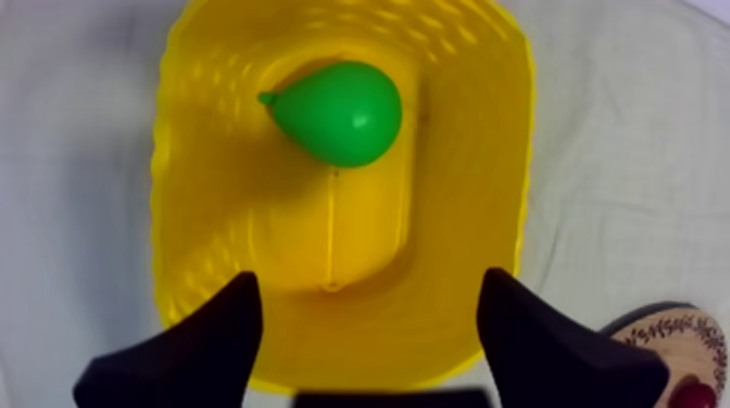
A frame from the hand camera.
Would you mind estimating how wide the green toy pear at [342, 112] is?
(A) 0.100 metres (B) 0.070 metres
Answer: B
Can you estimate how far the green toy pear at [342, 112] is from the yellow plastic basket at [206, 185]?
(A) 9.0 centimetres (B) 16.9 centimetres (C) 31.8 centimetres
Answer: A
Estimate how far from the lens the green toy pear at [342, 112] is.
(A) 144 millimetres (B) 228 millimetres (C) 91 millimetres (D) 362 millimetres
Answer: B
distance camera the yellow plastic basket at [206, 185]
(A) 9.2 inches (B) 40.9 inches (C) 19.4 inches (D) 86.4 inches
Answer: A
